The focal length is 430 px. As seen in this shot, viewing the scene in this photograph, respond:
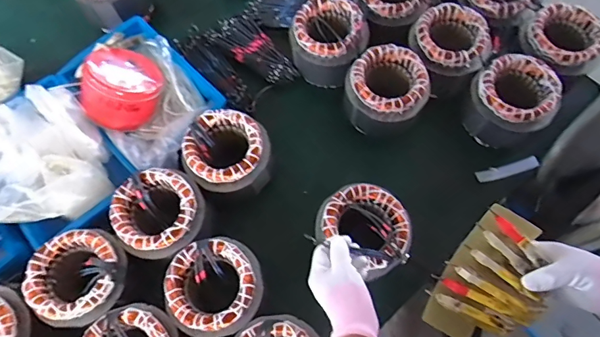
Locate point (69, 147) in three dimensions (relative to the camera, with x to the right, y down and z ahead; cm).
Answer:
(-38.7, -3.6, 71.9)

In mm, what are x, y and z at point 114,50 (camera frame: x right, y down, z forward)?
(-351, -223, 809)

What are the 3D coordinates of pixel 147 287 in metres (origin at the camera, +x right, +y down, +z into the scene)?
(-0.238, 0.185, 0.666)

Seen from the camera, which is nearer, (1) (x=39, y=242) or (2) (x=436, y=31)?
(1) (x=39, y=242)

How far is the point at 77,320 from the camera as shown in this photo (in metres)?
0.652

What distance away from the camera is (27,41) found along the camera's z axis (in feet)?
3.269

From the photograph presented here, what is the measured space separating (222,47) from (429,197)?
554 mm

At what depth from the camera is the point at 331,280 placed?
0.544 meters

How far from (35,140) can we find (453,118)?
2.551 feet

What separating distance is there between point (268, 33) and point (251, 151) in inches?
14.13

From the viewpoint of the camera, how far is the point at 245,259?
2.144ft

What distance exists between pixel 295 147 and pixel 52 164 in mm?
450

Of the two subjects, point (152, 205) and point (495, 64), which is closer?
point (152, 205)

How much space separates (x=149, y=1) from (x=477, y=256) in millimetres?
876

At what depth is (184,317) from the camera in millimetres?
624

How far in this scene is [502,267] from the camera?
53.1cm

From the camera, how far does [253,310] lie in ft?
2.156

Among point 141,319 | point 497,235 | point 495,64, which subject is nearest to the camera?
point 497,235

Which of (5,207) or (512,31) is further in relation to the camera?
(512,31)

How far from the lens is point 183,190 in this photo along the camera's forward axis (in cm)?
69.4

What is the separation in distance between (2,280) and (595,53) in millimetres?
1102

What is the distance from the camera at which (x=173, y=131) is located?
29.57 inches

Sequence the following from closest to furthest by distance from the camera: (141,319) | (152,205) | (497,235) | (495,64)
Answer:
(497,235) < (141,319) < (152,205) < (495,64)
